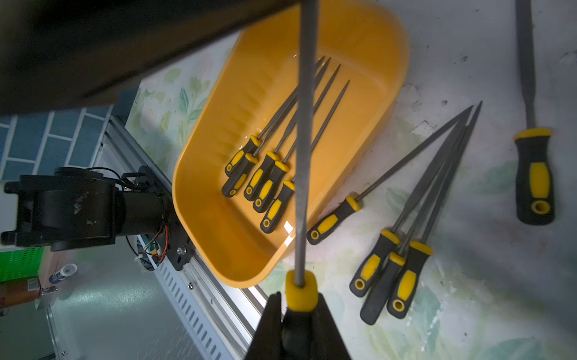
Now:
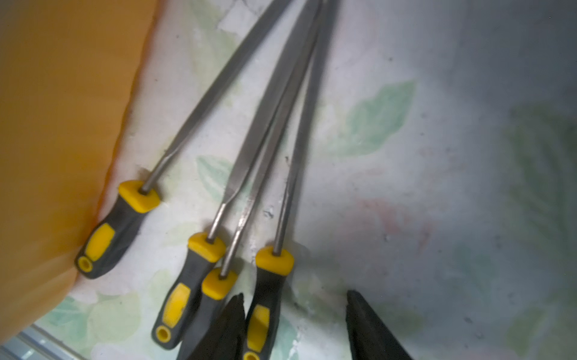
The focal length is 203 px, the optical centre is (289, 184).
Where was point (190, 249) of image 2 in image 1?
[382, 235]
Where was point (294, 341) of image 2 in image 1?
[437, 311]
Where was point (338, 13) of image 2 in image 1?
[479, 129]
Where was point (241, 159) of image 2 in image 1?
[415, 192]
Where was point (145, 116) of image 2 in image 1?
[361, 166]
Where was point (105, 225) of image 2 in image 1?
[333, 215]
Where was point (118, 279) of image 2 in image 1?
[318, 251]
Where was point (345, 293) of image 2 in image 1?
[481, 279]
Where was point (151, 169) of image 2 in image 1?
[359, 193]
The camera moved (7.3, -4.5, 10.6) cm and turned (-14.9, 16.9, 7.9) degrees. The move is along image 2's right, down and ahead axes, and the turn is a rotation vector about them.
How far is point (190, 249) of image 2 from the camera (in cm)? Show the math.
Match in image 1: (382, 235)
Lens distortion: small
With the camera's turn undone = (382, 235) rotated by (14.9, -16.9, -7.9) degrees = (317, 171)
Parallax in x = 317 - 190 = 127 px
Pixels from centre = 317 - 289 = 28 px
Depth = (focal length × move right - pixels from centre × move ahead) / parallax = (203 × 7.3 - 28 × 10.6) / 127 = (1481.9 - 296.8) / 127 = 1185.1 / 127 = 9.3 cm
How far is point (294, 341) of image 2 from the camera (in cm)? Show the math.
Match in image 1: (437, 311)
Lens distortion: small, but non-square pixels can throw off triangulation
Depth by eye ≈ 10.7 cm
